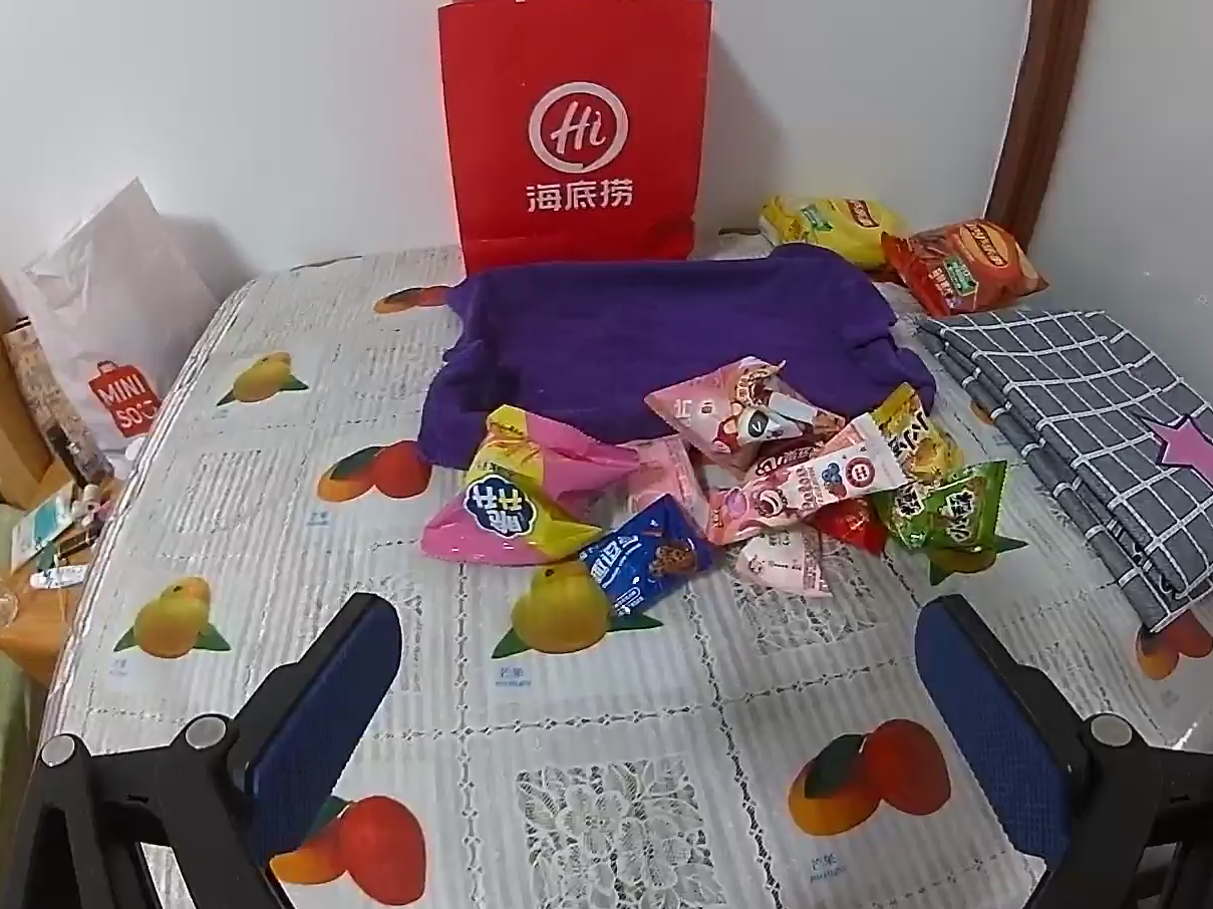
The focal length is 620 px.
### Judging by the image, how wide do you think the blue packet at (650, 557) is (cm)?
5.9 centimetres, roughly.

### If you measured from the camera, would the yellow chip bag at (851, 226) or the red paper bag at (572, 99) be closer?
The red paper bag sits closer.

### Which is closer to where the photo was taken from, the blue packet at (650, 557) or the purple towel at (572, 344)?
The blue packet is the nearer one.

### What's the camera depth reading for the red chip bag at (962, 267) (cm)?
I'd say 55.6 centimetres.

